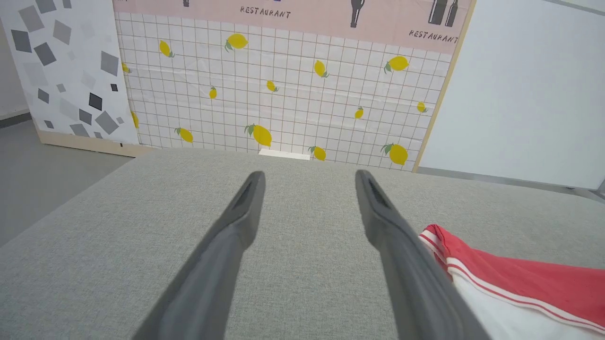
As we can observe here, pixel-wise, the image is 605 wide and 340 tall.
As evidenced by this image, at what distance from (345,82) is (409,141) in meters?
0.370

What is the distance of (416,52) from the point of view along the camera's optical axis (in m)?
0.820

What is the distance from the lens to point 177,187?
1.163 feet

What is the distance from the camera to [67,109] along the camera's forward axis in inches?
40.04

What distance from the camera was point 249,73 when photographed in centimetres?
88.6

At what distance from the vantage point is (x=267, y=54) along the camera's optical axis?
852 mm

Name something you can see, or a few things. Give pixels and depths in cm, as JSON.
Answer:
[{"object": "garment", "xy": [520, 284], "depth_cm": 23.6}]

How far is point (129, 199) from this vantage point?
326 mm

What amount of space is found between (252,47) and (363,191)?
2.924 ft

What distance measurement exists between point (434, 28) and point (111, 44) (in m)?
1.206

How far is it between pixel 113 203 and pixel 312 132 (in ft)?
2.483

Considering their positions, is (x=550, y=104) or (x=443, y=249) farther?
(x=550, y=104)

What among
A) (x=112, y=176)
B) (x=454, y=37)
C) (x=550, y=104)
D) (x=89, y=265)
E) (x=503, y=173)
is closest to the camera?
(x=89, y=265)

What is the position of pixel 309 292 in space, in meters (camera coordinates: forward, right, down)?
(0.224, 0.008, 0.128)

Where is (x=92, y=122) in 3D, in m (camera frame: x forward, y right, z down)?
(1.041, -0.980, -0.185)

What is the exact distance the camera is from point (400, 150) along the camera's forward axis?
98.6 centimetres

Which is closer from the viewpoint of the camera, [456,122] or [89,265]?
[89,265]

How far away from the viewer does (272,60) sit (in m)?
0.860
